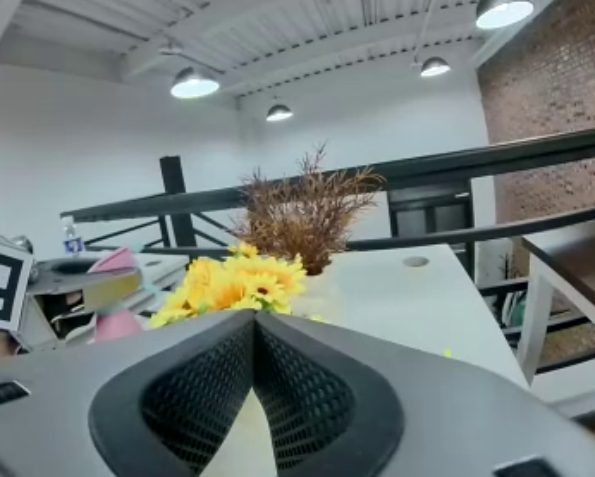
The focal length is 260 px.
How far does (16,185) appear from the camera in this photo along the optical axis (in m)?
1.572

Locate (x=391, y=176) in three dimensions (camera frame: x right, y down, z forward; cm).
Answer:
(23.7, -14.7, 62.9)

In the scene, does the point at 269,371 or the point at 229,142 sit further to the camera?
the point at 229,142

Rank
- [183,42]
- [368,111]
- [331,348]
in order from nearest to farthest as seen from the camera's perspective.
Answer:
[331,348] < [183,42] < [368,111]

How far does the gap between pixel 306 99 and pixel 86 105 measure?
12.281 feet

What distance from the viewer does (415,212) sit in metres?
4.845

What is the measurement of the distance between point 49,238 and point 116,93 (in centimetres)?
193.6

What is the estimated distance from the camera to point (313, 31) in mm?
2907

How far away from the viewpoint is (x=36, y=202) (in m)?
1.778

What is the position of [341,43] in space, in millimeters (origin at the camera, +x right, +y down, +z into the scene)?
(736, -2773, 3123)

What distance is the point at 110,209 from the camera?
1.034 meters

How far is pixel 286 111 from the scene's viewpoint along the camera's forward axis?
380.1 cm

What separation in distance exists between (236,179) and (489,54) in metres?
4.997

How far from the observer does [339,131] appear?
455.2 cm

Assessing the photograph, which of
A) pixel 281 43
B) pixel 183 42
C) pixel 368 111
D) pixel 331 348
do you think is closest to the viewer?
pixel 331 348

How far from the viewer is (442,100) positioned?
3951mm

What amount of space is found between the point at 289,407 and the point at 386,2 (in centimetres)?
393.2

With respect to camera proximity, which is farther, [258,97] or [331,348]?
[258,97]

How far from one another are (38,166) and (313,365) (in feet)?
10.131

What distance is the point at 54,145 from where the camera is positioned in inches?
73.07

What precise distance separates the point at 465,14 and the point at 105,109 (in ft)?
16.605

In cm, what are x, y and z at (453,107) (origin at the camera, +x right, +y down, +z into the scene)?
(284.2, -214.7, 394.9)

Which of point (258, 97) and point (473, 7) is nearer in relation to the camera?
point (473, 7)
